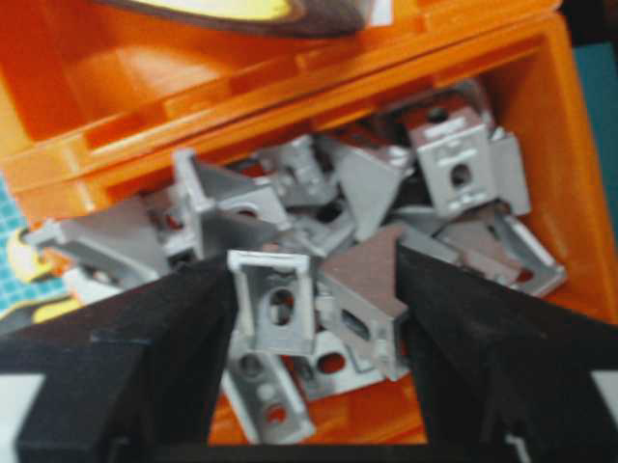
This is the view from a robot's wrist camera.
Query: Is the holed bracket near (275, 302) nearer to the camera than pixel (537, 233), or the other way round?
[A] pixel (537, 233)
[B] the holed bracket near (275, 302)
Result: B
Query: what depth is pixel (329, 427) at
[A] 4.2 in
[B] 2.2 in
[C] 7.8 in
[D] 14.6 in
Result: C
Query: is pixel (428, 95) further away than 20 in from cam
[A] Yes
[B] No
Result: B
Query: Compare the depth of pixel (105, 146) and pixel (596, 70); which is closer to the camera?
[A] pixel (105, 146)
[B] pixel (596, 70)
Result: A
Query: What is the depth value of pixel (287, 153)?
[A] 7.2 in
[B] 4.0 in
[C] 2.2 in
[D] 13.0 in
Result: A
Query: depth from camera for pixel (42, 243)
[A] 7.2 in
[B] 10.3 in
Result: A
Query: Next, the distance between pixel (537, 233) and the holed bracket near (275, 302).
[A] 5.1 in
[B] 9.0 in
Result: A
